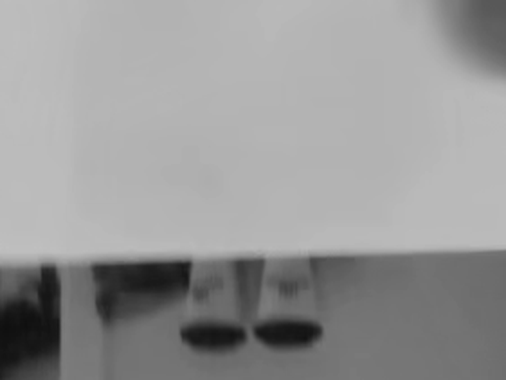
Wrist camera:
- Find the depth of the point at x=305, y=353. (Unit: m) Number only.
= 1.45
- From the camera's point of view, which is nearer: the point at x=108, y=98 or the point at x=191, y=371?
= point at x=108, y=98
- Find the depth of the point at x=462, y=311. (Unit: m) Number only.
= 1.43
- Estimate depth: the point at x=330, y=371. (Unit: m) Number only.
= 1.44
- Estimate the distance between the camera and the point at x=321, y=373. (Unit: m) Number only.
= 1.44
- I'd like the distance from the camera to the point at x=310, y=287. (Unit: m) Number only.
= 1.38
